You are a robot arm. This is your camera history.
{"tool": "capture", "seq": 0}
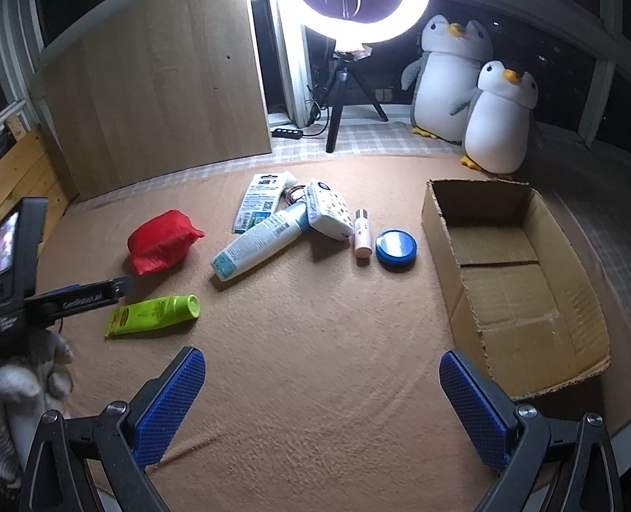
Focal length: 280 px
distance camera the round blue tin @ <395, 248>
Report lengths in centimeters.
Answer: 32.1
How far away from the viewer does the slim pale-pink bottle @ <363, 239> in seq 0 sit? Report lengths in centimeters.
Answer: 32.8
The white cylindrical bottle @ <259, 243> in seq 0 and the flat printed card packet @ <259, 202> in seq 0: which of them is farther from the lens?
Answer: flat printed card packet
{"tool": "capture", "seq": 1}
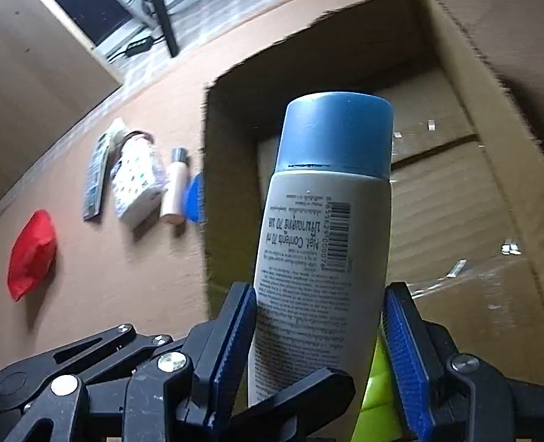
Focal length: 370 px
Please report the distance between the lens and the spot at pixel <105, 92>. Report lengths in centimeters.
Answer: 52.3
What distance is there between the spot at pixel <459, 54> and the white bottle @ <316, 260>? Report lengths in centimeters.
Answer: 16.7
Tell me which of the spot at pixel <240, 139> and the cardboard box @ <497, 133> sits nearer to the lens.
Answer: cardboard box @ <497, 133>
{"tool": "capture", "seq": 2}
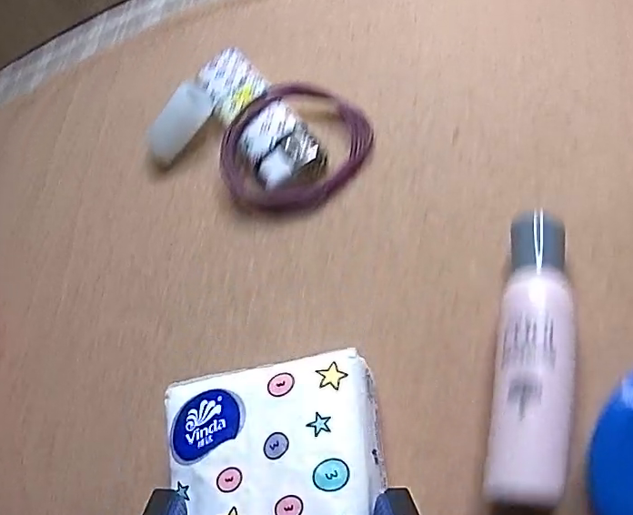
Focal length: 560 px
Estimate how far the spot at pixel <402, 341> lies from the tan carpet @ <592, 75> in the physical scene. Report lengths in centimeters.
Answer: 11.4
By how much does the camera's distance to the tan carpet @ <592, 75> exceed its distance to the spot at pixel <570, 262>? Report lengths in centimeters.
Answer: 2.3
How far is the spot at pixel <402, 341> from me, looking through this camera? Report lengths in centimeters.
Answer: 15.7
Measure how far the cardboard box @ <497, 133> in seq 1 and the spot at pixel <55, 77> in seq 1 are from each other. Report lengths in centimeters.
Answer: 59.7
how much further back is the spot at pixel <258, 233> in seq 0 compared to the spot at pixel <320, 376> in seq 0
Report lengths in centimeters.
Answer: 9.0
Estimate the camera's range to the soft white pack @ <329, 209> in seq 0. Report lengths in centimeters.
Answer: 33.1
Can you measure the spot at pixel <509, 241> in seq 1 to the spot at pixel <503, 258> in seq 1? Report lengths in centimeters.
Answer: 1.0
